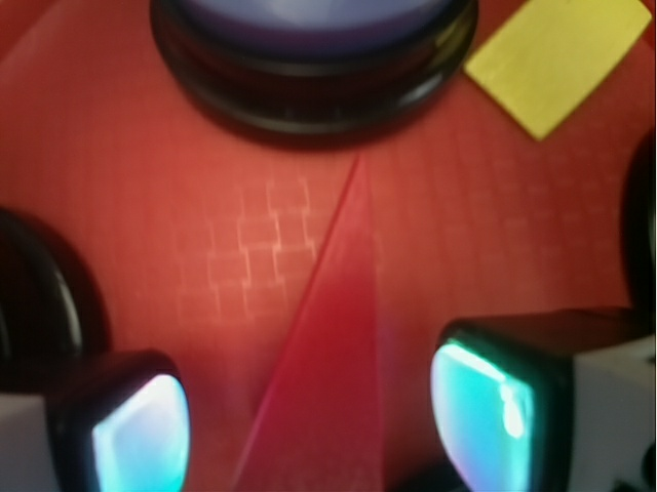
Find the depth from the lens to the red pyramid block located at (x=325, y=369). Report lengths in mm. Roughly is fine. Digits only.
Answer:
54
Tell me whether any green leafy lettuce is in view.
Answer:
No, there is no green leafy lettuce in view.
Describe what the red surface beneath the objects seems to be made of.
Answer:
It seems to be made of textured plastic or a woven-look material.
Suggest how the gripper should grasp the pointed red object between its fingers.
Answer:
Squeeze its opposite sides gently.
